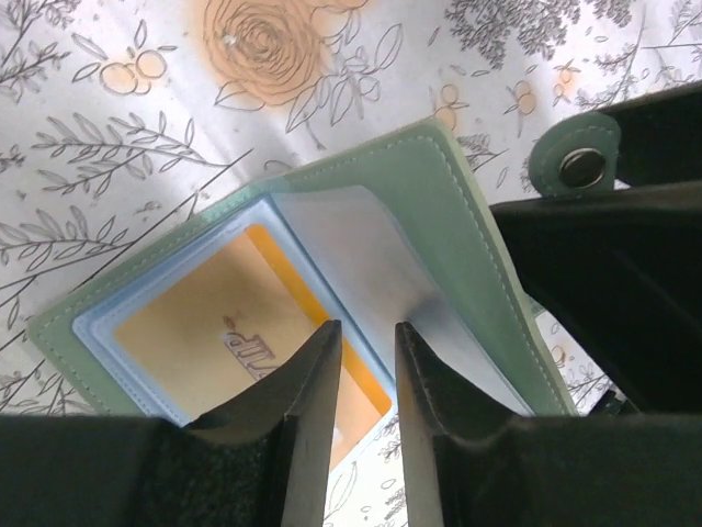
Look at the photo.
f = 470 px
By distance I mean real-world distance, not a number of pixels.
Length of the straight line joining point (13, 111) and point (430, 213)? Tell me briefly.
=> Straight line: 11.7 cm.
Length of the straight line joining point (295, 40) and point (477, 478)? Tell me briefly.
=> Straight line: 15.8 cm.
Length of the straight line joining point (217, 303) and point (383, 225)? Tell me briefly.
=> Straight line: 6.7 cm.
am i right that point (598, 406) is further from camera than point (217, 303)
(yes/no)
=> Yes
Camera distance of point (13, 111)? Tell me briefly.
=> Somewhere near 13.3 cm.
